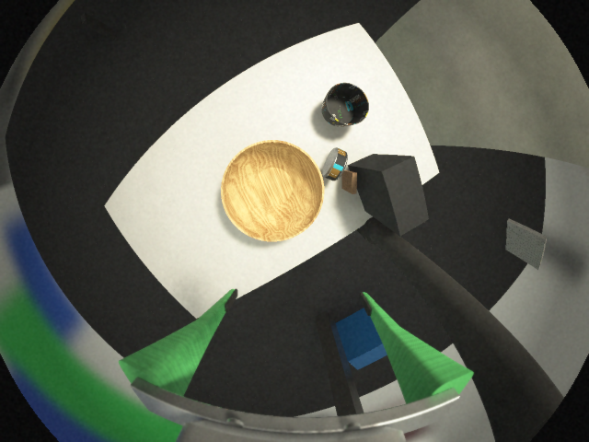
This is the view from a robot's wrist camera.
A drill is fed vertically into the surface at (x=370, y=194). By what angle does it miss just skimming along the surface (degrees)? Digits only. 0
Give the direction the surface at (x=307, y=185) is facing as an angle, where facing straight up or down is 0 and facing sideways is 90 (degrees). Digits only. 50
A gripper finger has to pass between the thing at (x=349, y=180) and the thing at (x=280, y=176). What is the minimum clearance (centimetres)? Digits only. 7.5
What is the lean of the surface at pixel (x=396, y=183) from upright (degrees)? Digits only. 90
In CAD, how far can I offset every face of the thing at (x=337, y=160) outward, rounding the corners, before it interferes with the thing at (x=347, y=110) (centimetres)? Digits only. 5.8
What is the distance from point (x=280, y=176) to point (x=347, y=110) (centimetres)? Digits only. 26.8
